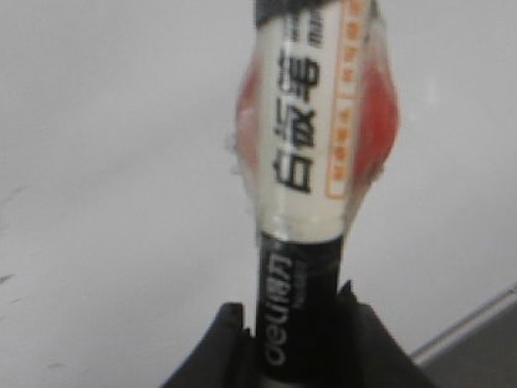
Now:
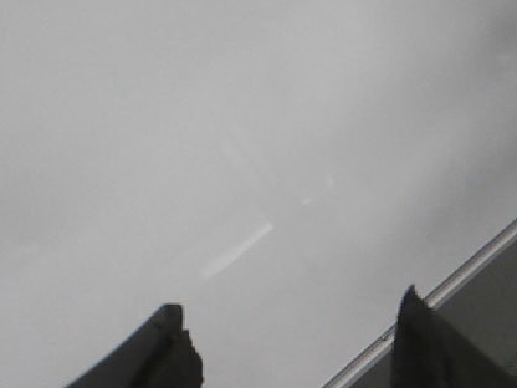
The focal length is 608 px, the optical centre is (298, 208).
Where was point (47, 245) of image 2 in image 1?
[185, 173]
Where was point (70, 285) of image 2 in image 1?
[203, 217]
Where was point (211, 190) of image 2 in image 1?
hidden
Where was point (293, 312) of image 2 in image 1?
[428, 260]
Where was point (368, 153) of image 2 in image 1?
out of view
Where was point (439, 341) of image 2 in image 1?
on the gripper
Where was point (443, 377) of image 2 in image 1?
on the gripper
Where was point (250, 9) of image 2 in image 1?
out of view
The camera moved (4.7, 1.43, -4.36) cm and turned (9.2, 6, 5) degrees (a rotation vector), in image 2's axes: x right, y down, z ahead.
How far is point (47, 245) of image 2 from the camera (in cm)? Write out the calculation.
Same point in image 1: (185, 173)
Lens distortion: small
With the camera's turn undone = (185, 173) rotated by (-9.2, -6, -5) degrees = (118, 284)
Shift in x = 118 - 47 = 71 px
Pixels from centre = 118 - 298 = -180 px
Depth = (focal length · move right - pixels from centre · move ahead) / shift = (608 · 4.7 - (-180) · (-4.36)) / 71 = (2857.6 - 784.8) / 71 = 2072.8 / 71 = 29.2 cm
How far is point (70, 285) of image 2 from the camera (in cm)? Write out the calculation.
Same point in image 1: (203, 217)
Lens distortion: small
With the camera's turn undone = (203, 217) rotated by (-9.2, -6, -5) degrees = (140, 329)
Shift in x = 140 - 70 = 70 px
Pixels from centre = 140 - 298 = -158 px
Depth = (focal length · move right - pixels from centre · move ahead) / shift = (608 · 4.7 - (-158) · (-4.36)) / 70 = (2857.6 - 688.88) / 70 = 2168.72 / 70 = 31.0 cm
